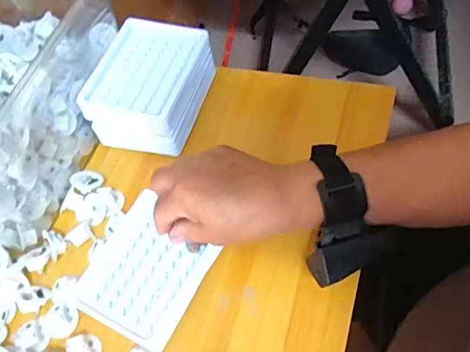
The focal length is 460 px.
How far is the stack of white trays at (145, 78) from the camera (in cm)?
50.4
